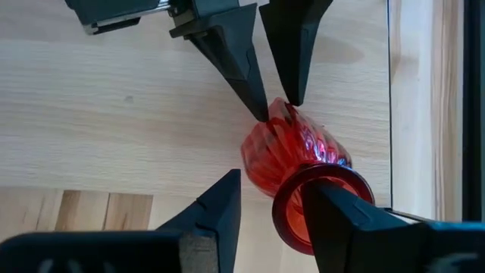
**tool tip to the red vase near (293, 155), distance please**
About 2.5 centimeters

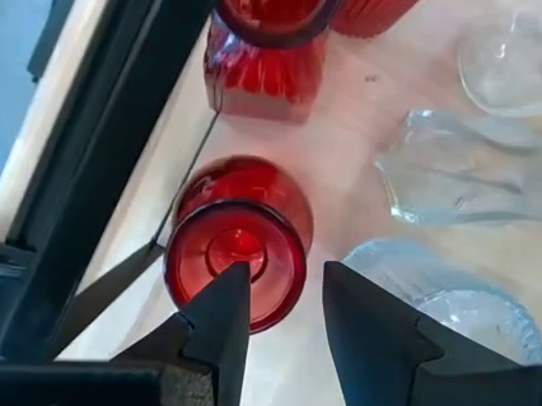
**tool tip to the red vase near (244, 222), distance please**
About 2.4 centimeters

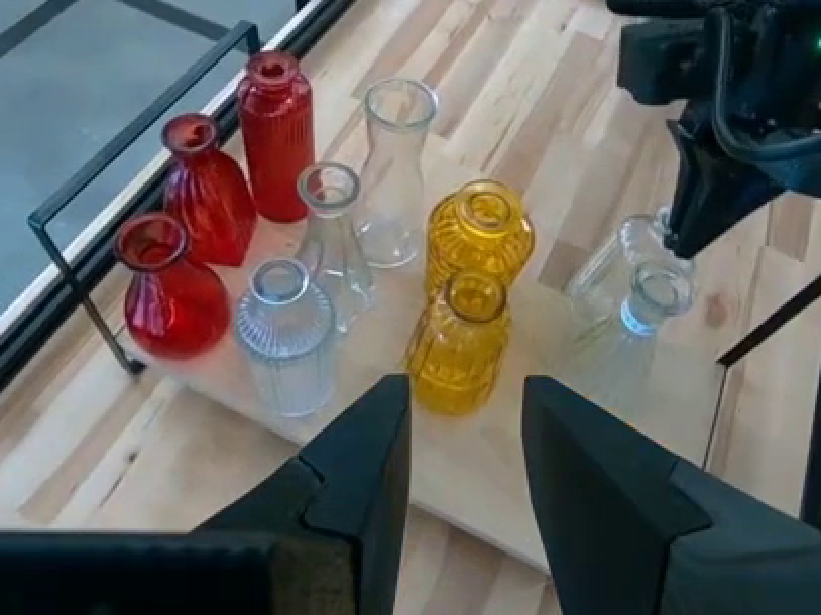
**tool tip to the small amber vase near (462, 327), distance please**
About 26.6 centimeters

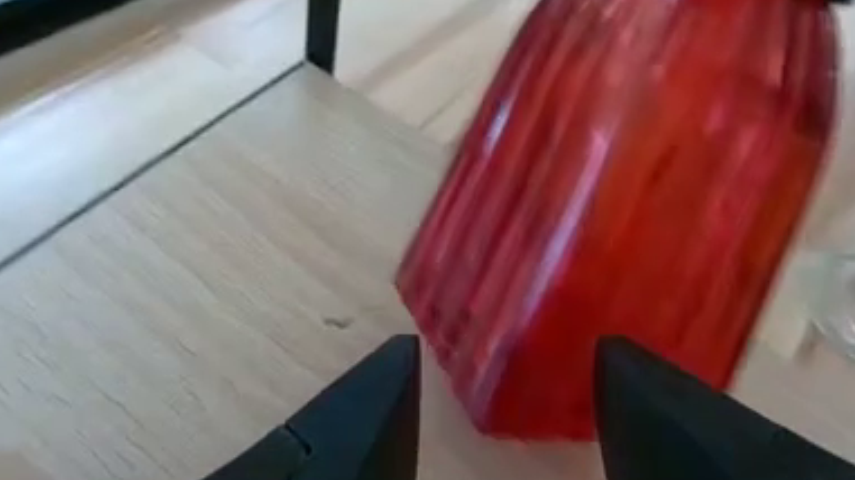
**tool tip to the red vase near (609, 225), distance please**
About 2.7 centimeters

